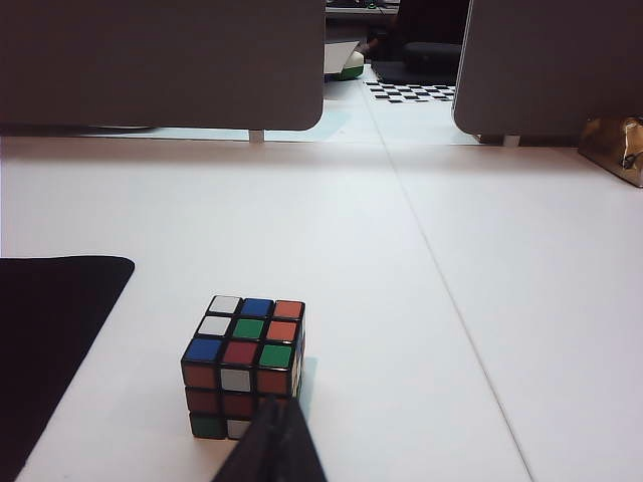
Question: Which is more close to camera, the spot at <310, 41> or the cube at <247, 363>?
Answer: The cube at <247, 363>

Question: Estimate the distance from the camera to the spot at <498, 133>.
Answer: 70.9 centimeters

Question: Please give distance of the spot at <540, 25> from the cube at <247, 363>.
Answer: 62.3 centimeters

